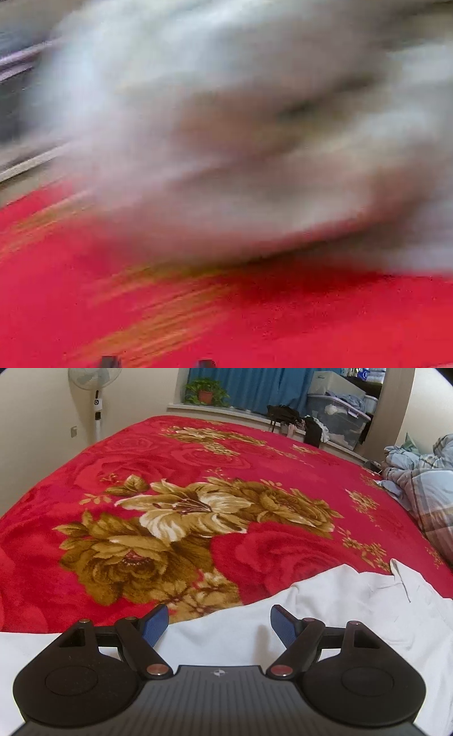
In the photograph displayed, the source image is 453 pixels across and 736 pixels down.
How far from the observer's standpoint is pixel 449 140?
438 millimetres

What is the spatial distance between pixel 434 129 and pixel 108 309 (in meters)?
0.42

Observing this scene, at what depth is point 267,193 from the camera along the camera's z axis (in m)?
0.45

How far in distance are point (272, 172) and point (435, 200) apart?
0.17 metres

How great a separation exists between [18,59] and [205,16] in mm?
1709

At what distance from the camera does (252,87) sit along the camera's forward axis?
1.288ft

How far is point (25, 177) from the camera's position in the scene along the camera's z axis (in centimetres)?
181.3

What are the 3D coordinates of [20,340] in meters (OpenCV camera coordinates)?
(-0.250, 0.189, 0.512)

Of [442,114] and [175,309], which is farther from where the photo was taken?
[175,309]

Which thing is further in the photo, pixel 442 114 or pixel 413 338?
pixel 442 114

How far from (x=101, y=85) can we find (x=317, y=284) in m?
0.33

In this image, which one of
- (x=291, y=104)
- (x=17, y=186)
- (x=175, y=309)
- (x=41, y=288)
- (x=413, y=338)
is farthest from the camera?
(x=17, y=186)

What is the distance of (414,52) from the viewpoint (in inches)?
18.39

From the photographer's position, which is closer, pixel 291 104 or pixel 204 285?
pixel 291 104

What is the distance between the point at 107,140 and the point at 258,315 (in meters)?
0.26

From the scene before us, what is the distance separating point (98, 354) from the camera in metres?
0.45

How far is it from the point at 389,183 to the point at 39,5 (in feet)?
6.54

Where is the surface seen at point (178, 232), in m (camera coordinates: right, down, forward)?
(-0.054, 0.054, 0.525)

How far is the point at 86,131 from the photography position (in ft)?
1.89

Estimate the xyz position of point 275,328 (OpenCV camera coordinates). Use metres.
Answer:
(0.047, 0.131, 0.419)

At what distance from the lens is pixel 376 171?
0.42m

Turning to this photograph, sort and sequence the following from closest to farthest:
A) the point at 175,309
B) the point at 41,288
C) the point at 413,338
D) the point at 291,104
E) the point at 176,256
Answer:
the point at 413,338 → the point at 291,104 → the point at 175,309 → the point at 176,256 → the point at 41,288

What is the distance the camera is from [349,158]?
423 millimetres
